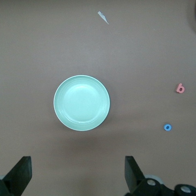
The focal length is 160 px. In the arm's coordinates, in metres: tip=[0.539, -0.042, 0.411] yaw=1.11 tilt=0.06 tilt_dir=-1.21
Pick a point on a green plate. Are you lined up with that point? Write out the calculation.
Green plate: pixel (81, 103)
Going straight down, the gripper lands at: (90, 101)
Error right in the picture: about -0.034 m
Error up in the picture: about -0.003 m
Picture right, in the arm's axes = (cos(yaw), sin(yaw)) = (cos(1.11), sin(1.11)) = (0.445, 0.896)
Picture up, in the arm's axes = (-sin(yaw), cos(yaw)) = (-0.896, 0.445)
Move = error right * picture right + error up * picture up = -0.034 * (0.445, 0.896) + (-0.003) * (-0.896, 0.445) = (-0.012, -0.032) m
New position = tip + move = (0.539, -0.042) + (-0.012, -0.032) = (0.527, -0.074) m
Distance to move = sqrt((-0.012)^2 + (-0.032)^2) = 0.034 m
Lined up (within 0.02 m)? 0.034 >= 0.02, so no
